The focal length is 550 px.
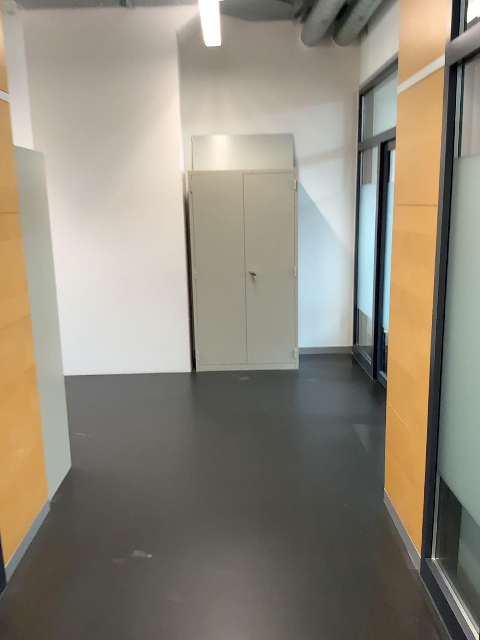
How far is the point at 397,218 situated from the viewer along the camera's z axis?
8.49ft

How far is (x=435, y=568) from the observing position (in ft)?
7.85

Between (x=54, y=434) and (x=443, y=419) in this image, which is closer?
(x=443, y=419)

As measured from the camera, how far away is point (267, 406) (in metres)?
4.39

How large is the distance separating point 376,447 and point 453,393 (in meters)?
1.57

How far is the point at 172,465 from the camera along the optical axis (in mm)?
3413

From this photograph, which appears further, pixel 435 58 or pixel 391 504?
pixel 391 504

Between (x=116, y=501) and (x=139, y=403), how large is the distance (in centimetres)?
152

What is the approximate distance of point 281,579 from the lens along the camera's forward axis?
7.82ft

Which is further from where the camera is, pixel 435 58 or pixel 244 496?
pixel 244 496

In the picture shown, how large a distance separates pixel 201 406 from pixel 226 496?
142 cm

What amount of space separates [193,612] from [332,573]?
623 millimetres

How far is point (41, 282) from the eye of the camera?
2952 millimetres

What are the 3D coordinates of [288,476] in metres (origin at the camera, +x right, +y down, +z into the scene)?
(0.29, 0.92, 3.26)

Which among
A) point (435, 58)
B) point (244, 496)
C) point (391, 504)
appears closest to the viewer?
point (435, 58)

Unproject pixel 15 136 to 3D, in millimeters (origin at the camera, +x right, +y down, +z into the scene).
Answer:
(-1044, -856, 2542)

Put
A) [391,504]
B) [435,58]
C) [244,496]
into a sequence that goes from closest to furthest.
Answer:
[435,58] → [391,504] → [244,496]

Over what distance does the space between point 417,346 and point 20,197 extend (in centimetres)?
200

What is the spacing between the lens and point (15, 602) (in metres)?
2.27

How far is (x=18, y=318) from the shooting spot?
2506mm

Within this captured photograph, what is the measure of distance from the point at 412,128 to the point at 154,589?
2.25 meters

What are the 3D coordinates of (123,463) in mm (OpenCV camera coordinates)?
(-728, 897, 3455)

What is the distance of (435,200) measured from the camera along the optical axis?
81.7 inches
